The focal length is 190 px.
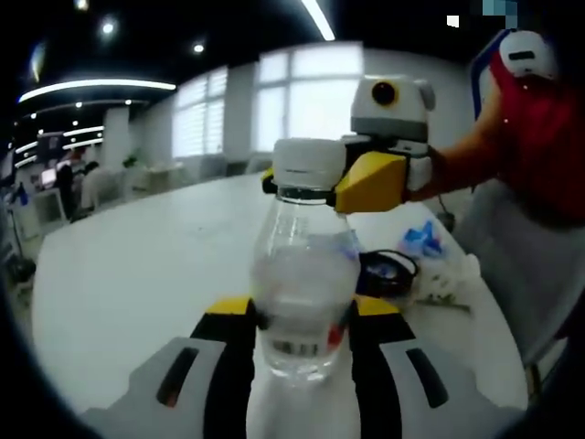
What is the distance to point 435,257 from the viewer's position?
279 millimetres

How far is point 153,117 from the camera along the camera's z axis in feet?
11.79

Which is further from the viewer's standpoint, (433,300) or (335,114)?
(335,114)

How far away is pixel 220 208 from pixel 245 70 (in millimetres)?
3200

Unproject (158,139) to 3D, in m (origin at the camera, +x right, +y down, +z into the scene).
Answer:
(-3.565, -1.905, 3.646)

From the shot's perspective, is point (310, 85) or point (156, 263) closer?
point (156, 263)

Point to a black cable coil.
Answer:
(388, 273)

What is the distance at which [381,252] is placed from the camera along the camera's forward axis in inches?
13.48

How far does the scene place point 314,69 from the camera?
2.22 m

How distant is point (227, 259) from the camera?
306mm

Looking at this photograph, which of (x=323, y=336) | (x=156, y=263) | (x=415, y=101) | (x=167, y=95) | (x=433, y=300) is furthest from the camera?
(x=167, y=95)

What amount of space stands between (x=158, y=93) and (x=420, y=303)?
19.564 feet

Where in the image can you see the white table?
[138,283]

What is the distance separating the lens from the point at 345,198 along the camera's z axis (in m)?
0.09

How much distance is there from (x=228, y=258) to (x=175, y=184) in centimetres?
301.1

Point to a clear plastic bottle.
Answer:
(304, 302)

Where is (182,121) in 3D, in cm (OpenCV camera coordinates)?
(-254.3, -202.9, 326.3)

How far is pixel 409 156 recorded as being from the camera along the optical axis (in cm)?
10.9

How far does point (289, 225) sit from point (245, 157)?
3.17 metres

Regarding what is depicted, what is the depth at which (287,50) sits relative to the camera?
2233mm
